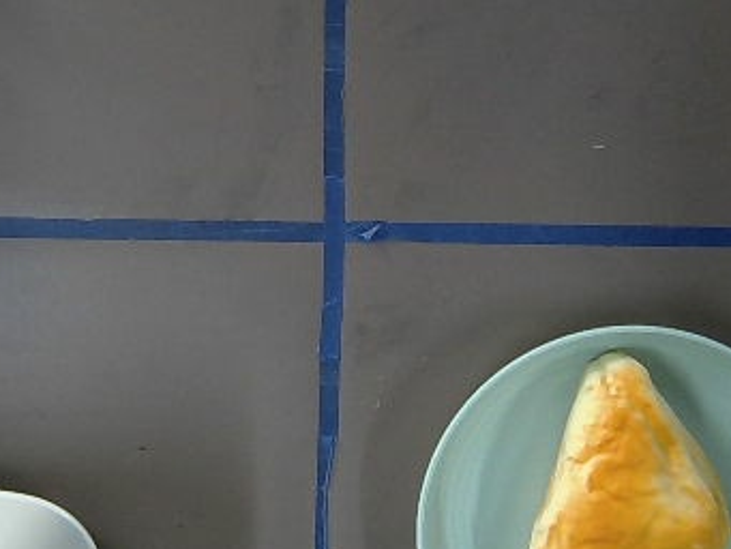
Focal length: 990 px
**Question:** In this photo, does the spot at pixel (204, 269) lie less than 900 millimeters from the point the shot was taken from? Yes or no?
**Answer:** Yes.

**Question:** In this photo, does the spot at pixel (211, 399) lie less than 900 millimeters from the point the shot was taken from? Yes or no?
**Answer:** Yes.

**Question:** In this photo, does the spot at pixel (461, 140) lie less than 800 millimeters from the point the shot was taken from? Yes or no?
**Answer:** Yes.

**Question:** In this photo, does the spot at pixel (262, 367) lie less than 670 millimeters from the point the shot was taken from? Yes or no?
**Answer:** Yes.

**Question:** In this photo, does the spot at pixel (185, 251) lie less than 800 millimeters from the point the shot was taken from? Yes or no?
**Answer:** Yes.

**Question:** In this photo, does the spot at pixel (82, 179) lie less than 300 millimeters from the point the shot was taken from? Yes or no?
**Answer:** No.

